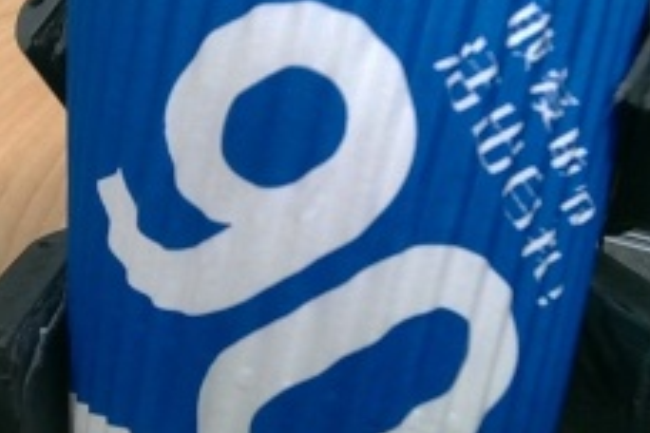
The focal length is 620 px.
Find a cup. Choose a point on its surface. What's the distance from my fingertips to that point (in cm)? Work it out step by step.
Where the fingertips would meet: at (293, 266), depth ≈ 11.2 cm
Cup: at (352, 52), depth ≈ 5.0 cm
Forward = object depth − fingertip depth = 5.0 − 11.2 = -6.2 cm
Right of the fingertips ≈ -0.1 cm
Down from the fingertips ≈ -2.1 cm
Distance = √(forward² + right² + down²) = √((-6.2)² + (-0.1)² + (-2.1)²) = 6.5 cm
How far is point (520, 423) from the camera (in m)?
0.061
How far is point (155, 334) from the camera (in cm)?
5.9
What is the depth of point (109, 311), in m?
0.062
